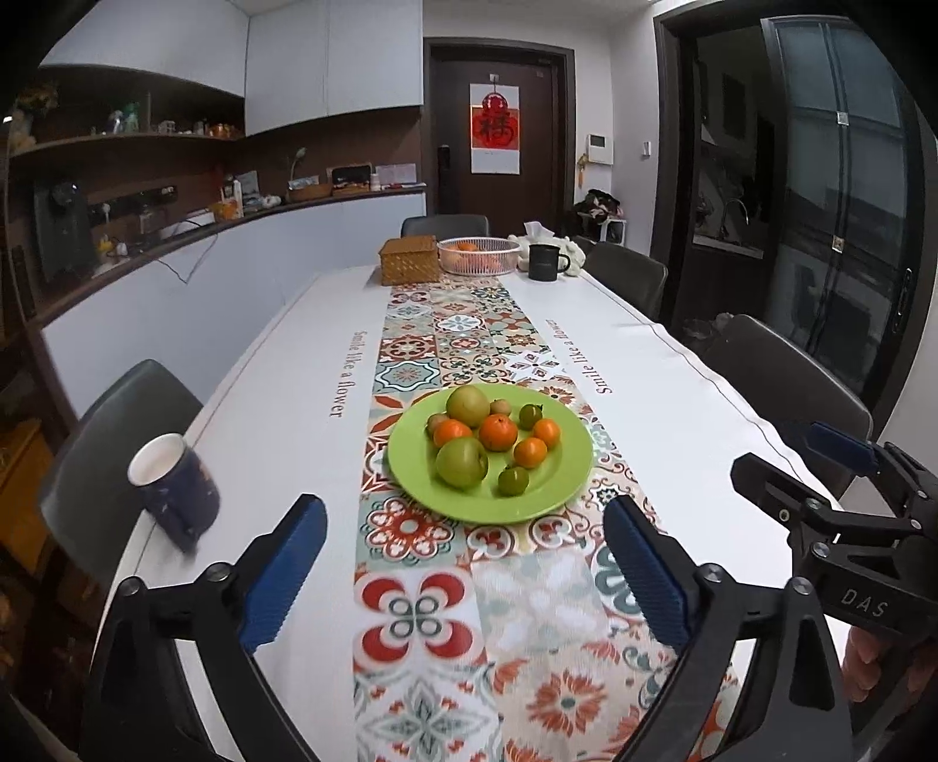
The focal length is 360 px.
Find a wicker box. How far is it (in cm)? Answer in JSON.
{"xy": [408, 260], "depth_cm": 89.9}
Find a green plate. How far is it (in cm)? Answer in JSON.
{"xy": [561, 475], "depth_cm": 34.6}
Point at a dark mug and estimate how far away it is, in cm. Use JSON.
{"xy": [174, 482], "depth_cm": 24.9}
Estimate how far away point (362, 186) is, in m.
1.730
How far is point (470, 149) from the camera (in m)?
1.957
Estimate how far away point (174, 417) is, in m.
0.439
